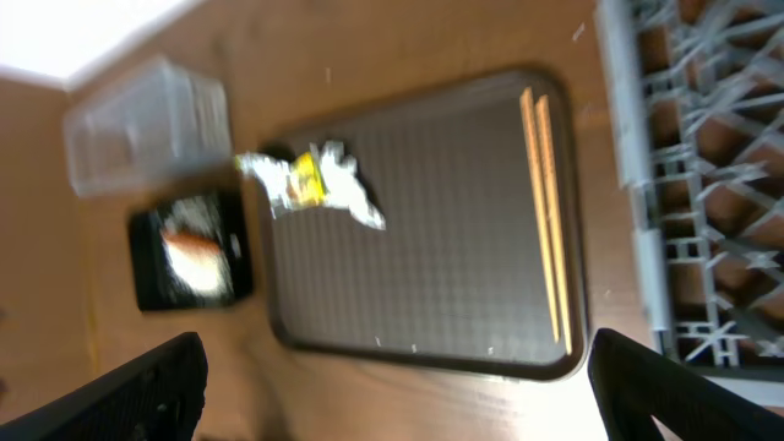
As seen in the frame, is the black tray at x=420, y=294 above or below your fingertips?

above

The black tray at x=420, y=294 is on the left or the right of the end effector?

right

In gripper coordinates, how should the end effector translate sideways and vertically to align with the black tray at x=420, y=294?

right: 35 mm / down: 194 mm

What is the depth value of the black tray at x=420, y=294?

approx. 451 mm

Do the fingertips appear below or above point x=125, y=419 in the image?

above

